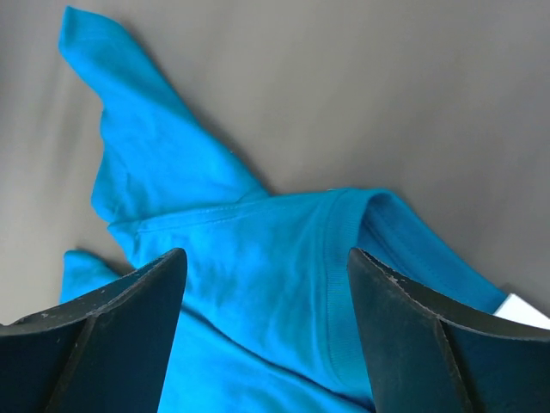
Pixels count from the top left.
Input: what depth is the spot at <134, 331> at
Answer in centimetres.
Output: Close to 9.2 centimetres.
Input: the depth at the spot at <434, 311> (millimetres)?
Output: The depth is 81 millimetres.
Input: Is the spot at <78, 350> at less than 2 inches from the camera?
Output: No.
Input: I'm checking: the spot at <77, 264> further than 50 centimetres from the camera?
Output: No.
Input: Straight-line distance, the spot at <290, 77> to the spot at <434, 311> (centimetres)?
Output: Around 13.9 centimetres, point to point.
